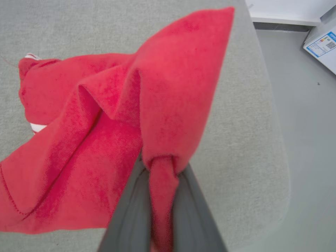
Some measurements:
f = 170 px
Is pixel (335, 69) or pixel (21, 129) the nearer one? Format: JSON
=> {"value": "pixel (21, 129)"}
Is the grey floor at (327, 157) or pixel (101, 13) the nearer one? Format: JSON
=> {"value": "pixel (101, 13)"}
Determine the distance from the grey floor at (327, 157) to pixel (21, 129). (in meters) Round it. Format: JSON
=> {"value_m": 1.00}
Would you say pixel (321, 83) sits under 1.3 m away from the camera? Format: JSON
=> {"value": true}
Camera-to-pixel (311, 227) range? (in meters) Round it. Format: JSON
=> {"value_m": 0.63}
